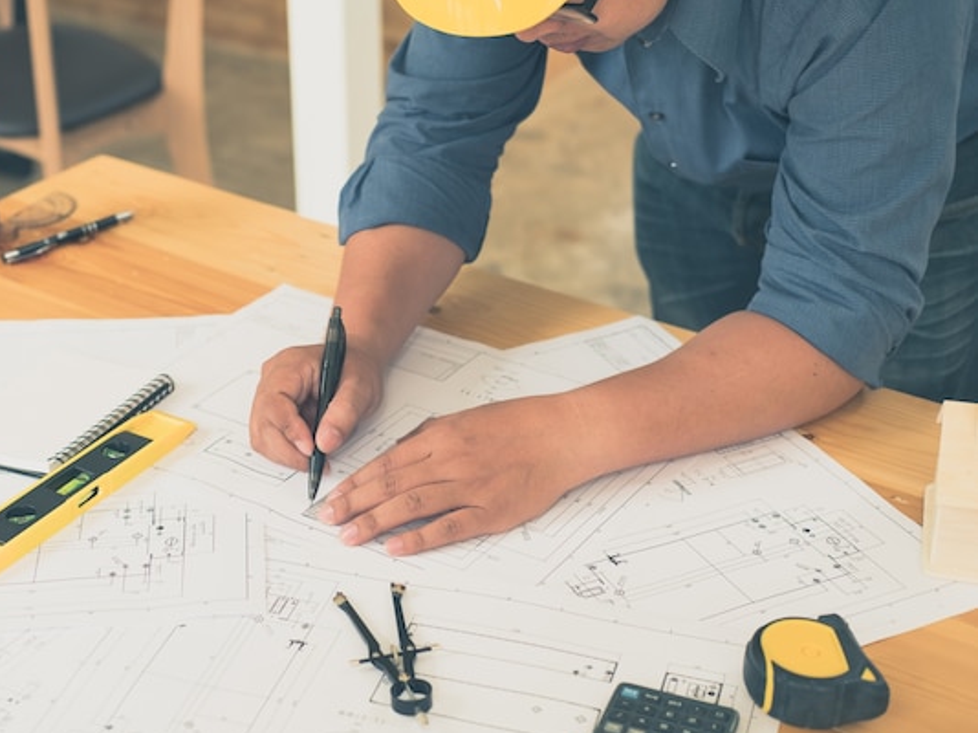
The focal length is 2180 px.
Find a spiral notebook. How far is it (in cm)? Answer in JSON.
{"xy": [46, 416], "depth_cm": 162.3}
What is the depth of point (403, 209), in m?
1.78
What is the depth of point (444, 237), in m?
1.79
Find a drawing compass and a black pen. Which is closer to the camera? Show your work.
Drawing compass: pixel (394, 660), depth ≈ 139.2 cm
Black pen: pixel (326, 391), depth ≈ 161.0 cm
Comparison: 139.2 < 161.0
Closer: drawing compass
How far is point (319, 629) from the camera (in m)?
1.42
